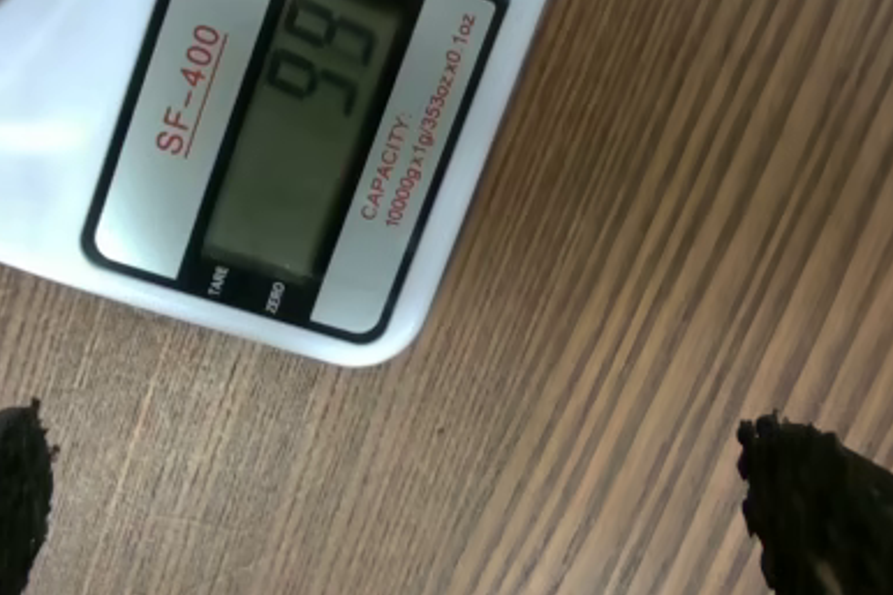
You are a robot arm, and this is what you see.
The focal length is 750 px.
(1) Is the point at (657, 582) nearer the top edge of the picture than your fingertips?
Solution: no
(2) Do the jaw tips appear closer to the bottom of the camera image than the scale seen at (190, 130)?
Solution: yes
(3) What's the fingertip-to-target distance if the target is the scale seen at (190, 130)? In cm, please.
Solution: 6.6 cm
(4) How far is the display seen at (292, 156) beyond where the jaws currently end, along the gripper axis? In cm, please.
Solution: 4.9 cm
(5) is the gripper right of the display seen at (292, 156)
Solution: yes
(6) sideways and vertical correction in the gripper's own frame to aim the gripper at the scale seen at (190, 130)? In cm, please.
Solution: left: 3.7 cm, then up: 2.5 cm
